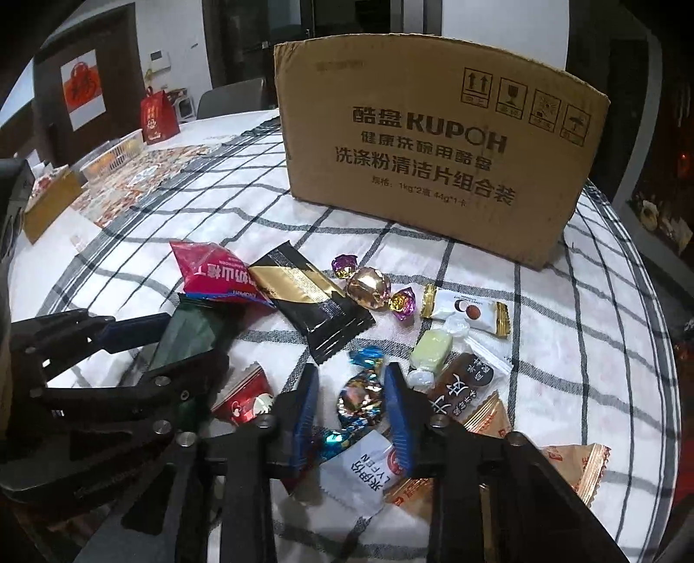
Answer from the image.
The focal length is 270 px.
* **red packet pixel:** (x=247, y=399)
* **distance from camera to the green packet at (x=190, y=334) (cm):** 13.7
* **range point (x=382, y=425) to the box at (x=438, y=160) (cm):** 16.0
